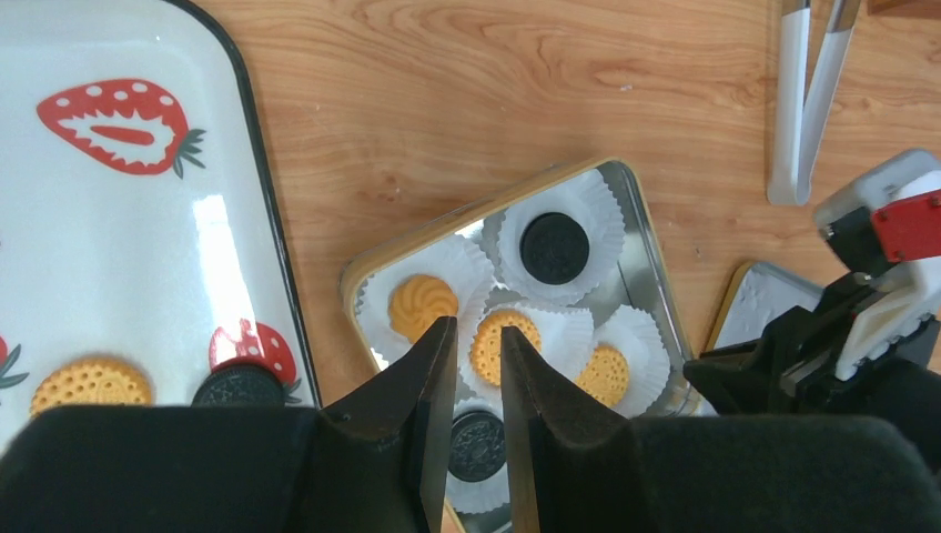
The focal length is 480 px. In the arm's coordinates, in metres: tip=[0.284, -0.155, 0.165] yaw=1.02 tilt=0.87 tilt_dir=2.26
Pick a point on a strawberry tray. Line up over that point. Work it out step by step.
Strawberry tray: pixel (145, 267)
Where the gripper would land: (391, 284)
Offset right in the image ≈ -0.128 m
Offset up in the image ≈ 0.011 m
Image right, in the arm's axes = (cos(yaw), sin(yaw)) = (cos(1.02), sin(1.02)) = (0.523, 0.852)
Image up, in the arm's axes = (-sin(yaw), cos(yaw)) = (-0.852, 0.523)
Move = offset right · image right + offset up · image up = -0.128 · (0.523, 0.852) + 0.011 · (-0.852, 0.523) = (-0.076, -0.103) m
New position = tip + move = (0.284, -0.155) + (-0.076, -0.103) = (0.208, -0.258) m
Distance to move = √((-0.076)² + (-0.103)²) = 0.128 m
Lined up before the move (within 0.02 m)? 0.128 ≥ 0.02, so no
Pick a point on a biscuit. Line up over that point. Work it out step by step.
Biscuit: pixel (603, 380)
Where the gripper would land: (391, 284)
Offset right in the image ≈ 0.152 m
Offset up in the image ≈ -0.071 m
Image right, in the arm's axes = (cos(yaw), sin(yaw)) = (cos(1.02), sin(1.02)) = (0.523, 0.852)
Image up, in the arm's axes = (-sin(yaw), cos(yaw)) = (-0.852, 0.523)
Move = offset right · image right + offset up · image up = 0.152 · (0.523, 0.852) + (-0.071) · (-0.852, 0.523) = (0.140, 0.092) m
New position = tip + move = (0.284, -0.155) + (0.140, 0.092) = (0.424, -0.063) m
Distance to move = √(0.140² + 0.092²) = 0.168 m
Lined up before the move (within 0.02 m)? 0.168 ≥ 0.02, so no
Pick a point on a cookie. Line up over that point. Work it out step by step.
Cookie: pixel (95, 380)
Where the gripper would land: (391, 284)
Offset right in the image ≈ -0.147 m
Offset up in the image ≈ -0.045 m
Image right, in the arm's axes = (cos(yaw), sin(yaw)) = (cos(1.02), sin(1.02)) = (0.523, 0.852)
Image up, in the arm's axes = (-sin(yaw), cos(yaw)) = (-0.852, 0.523)
Move = offset right · image right + offset up · image up = -0.147 · (0.523, 0.852) + (-0.045) · (-0.852, 0.523) = (-0.039, -0.149) m
New position = tip + move = (0.284, -0.155) + (-0.039, -0.149) = (0.245, -0.304) m
Distance to move = √((-0.039)² + (-0.149)²) = 0.154 m
Lined up before the move (within 0.02 m)? 0.154 ≥ 0.02, so no
